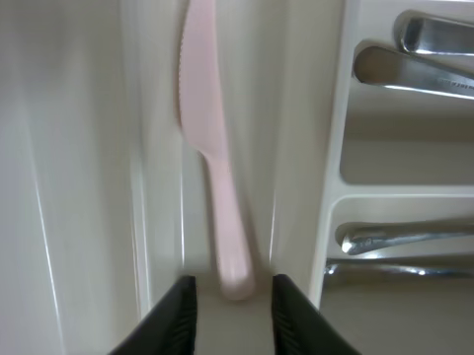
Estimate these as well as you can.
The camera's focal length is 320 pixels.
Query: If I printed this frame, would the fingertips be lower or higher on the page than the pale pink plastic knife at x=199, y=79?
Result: In the frame, the fingertips appear lower than the pale pink plastic knife at x=199, y=79.
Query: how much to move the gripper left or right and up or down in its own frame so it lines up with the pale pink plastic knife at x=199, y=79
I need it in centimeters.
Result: To center the pale pink plastic knife at x=199, y=79 on the tool axis, the gripper moves 1.9 centimeters to the left and 4.5 centimeters up.
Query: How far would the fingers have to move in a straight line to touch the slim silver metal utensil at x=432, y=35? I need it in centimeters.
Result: About 16.7 centimeters from the slim silver metal utensil at x=432, y=35.
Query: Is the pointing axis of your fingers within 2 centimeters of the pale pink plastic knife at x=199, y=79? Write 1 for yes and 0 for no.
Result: 0
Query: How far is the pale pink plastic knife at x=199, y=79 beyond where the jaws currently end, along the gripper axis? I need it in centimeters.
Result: 10.1 centimeters more.
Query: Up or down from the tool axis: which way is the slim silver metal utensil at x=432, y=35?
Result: For pointing at the slim silver metal utensil at x=432, y=35, the required vertical shift in the gripper's own frame is up.
